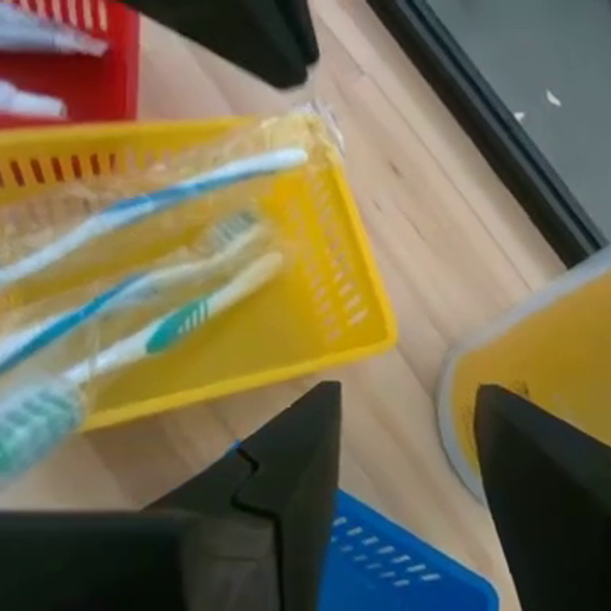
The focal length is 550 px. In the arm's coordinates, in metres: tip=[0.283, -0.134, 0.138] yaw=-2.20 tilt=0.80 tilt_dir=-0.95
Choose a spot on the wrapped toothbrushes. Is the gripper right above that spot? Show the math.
Wrapped toothbrushes: at (84, 291)
Going straight down, the gripper lands at: (285, 477)
Error right in the picture: about -0.084 m
Error up in the picture: about 0.054 m
Picture right, in the arm's axes = (cos(yaw), sin(yaw)) = (cos(-2.20), sin(-2.20)) = (-0.589, -0.808)
Picture up, in the arm's axes = (-sin(yaw), cos(yaw)) = (0.808, -0.589)
Move = error right * picture right + error up * picture up = -0.084 * (-0.589, -0.808) + 0.054 * (0.808, -0.589) = (0.093, 0.036) m
Goal = tip + move = (0.283, -0.134) + (0.093, 0.036) = (0.376, -0.098) m
Length of the move = sqrt(0.093^2 + 0.036^2) = 0.100 m
Lined up (within 0.02 m)? 0.100 >= 0.02, so no
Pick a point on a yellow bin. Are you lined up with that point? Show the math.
Yellow bin: at (370, 323)
Going straight down, the gripper lands at: (285, 477)
Error right in the picture: about 0.024 m
Error up in the picture: about 0.058 m
Picture right, in the arm's axes = (cos(yaw), sin(yaw)) = (cos(-2.20), sin(-2.20)) = (-0.589, -0.808)
Picture up, in the arm's axes = (-sin(yaw), cos(yaw)) = (0.808, -0.589)
Move = error right * picture right + error up * picture up = 0.024 * (-0.589, -0.808) + 0.058 * (0.808, -0.589) = (0.033, -0.054) m
Goal = tip + move = (0.283, -0.134) + (0.033, -0.054) = (0.316, -0.188) m
Length of the move = sqrt(0.033^2 + (-0.054)^2) = 0.063 m
Lined up (within 0.02 m)? 0.063 >= 0.02, so no
